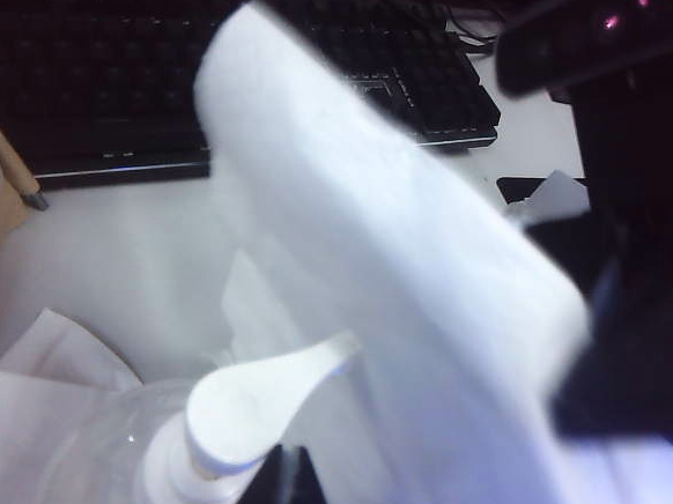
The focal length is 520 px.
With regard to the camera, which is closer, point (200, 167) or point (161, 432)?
point (161, 432)

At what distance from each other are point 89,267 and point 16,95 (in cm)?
9.9

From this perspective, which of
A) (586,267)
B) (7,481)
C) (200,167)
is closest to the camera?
(586,267)

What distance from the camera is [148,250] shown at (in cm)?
30.0

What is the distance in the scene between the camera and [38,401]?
210mm

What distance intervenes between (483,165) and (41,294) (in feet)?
1.147

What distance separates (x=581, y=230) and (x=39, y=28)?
31.1 centimetres

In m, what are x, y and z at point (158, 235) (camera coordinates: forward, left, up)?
(0.307, 0.103, 0.010)

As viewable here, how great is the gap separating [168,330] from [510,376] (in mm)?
213

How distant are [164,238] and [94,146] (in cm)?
6.3

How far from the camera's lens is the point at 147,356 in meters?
0.267

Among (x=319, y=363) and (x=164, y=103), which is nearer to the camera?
(x=319, y=363)

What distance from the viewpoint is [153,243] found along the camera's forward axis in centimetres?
30.3

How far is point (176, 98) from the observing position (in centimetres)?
31.7

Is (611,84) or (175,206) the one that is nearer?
(611,84)

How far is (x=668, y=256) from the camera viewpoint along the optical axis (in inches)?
5.46

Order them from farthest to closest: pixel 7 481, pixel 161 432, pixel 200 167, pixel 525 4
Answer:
pixel 525 4 → pixel 200 167 → pixel 7 481 → pixel 161 432

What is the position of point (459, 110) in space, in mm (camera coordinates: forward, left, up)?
(413, -97, 112)

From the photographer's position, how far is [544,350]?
0.104 m

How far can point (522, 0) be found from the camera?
667 mm

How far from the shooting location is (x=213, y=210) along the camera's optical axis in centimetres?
32.9

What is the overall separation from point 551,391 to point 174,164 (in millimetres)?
264

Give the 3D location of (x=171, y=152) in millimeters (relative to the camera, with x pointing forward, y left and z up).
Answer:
(314, 98, 60)
